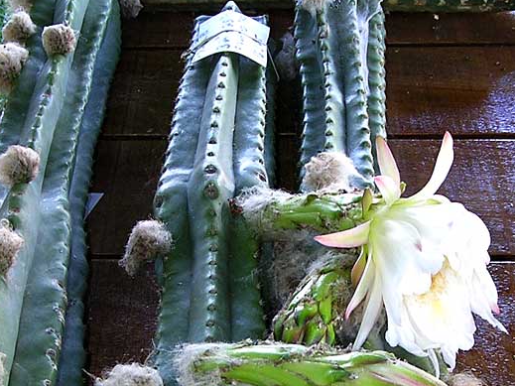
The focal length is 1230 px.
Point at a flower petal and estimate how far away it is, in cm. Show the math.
Pixel: (369, 313)
Endpoints: (358, 349), (376, 272)
Apparent size = √((376 - 358)² + (349 - 272)²) = 79 px
True size ≈ 5.1 cm
Distance from the camera = focal length · true size / apparent size = 1230 · 5.1 / 79 = 79.4 cm
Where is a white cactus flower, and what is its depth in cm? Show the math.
Pixel: (419, 264)
Endpoints: (383, 139), (450, 367)
Apparent size = √((450 - 383)² + (367 - 139)²) = 238 px
True size ≈ 15.0 cm
Distance from the camera = focal length · true size / apparent size = 1230 · 15.0 / 238 = 77.5 cm
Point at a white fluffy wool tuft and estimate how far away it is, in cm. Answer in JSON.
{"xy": [219, 384], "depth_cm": 79.8}
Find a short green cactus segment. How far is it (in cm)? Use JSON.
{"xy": [205, 297], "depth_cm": 87.5}
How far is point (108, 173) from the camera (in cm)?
110.9
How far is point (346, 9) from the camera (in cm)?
111.4
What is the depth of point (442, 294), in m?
0.771
